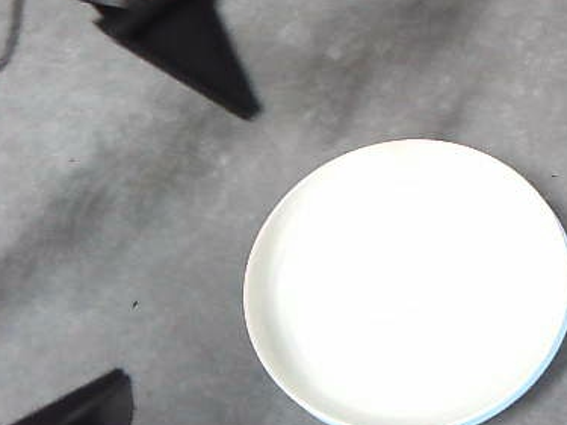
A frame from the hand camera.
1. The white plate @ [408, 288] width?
20.0 centimetres
